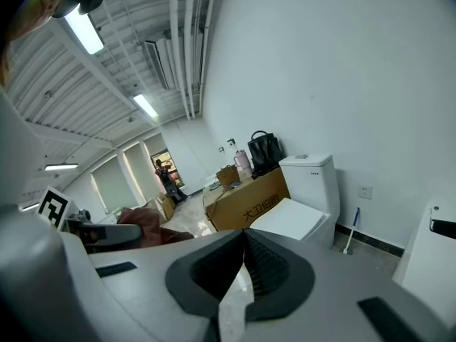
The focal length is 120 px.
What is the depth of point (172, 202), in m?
3.590
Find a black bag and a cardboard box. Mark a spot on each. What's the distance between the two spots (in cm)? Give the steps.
Black bag: at (265, 149), depth ≈ 100.1 cm
Cardboard box: at (235, 210), depth ≈ 88.5 cm
Offset in the image plane ≈ 53.1 cm
Depth offset = 100.1 - 88.5 = 11.6 cm
Total distance = √(offset in the image plane² + depth offset²) = √(53.1² + 11.6²) = 54.4 cm
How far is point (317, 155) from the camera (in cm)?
63.9
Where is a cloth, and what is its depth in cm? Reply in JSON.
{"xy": [147, 218], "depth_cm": 17.3}
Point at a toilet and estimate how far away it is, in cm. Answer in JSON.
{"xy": [307, 216], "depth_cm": 63.3}
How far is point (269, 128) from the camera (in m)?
1.142
